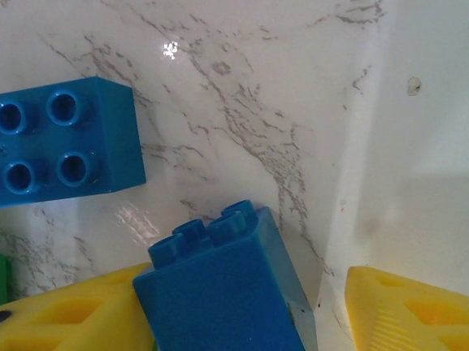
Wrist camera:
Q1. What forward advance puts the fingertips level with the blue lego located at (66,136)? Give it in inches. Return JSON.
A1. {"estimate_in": 0.3}

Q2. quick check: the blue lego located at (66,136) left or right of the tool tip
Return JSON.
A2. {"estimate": "left"}

